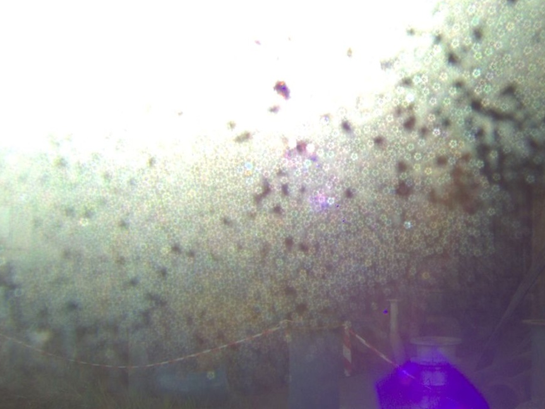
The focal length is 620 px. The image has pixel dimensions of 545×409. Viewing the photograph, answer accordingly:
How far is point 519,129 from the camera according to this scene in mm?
14294

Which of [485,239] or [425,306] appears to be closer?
[425,306]

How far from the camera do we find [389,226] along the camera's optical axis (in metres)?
20.8

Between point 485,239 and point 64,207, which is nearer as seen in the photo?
point 64,207

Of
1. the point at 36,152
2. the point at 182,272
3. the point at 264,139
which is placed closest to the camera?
the point at 182,272

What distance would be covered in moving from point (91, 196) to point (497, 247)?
38.9 feet

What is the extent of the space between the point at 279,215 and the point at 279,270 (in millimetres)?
3603

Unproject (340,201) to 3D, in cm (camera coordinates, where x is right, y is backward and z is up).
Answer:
(248, -2221, 11)

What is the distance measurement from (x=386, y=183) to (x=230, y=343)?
14743 mm

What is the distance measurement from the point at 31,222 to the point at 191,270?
18.3ft

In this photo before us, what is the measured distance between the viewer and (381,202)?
21.0 metres

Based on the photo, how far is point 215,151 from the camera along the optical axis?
19609 mm

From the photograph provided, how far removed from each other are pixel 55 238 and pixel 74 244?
1.19 feet

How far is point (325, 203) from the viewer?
2256 cm

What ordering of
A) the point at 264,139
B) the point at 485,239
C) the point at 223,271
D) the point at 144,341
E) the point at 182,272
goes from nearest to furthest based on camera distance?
the point at 144,341, the point at 182,272, the point at 223,271, the point at 264,139, the point at 485,239

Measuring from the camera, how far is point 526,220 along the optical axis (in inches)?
691

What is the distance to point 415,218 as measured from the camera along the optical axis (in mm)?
19932

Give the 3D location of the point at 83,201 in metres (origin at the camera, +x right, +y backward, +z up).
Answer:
(-3.45, -12.05, 0.02)

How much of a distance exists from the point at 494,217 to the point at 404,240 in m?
3.18

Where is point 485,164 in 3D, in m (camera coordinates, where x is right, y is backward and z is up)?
(6.29, -17.75, 1.14)

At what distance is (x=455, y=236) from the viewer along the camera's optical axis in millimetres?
19099

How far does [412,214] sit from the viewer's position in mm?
20181

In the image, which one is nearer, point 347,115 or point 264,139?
point 347,115
